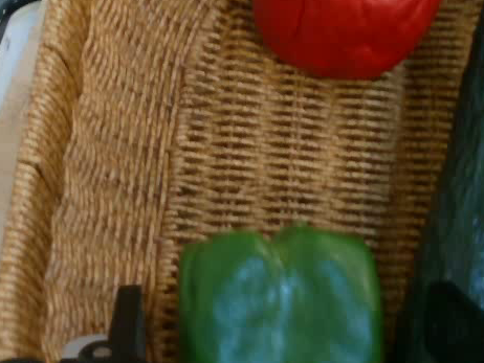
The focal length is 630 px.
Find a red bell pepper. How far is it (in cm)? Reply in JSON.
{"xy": [350, 3], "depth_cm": 23.6}
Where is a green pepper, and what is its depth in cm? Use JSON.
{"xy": [279, 325], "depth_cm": 21.8}
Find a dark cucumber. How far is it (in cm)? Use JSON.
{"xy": [468, 195], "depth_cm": 22.2}
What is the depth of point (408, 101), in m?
0.286
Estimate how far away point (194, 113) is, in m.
0.286
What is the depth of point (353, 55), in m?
0.256
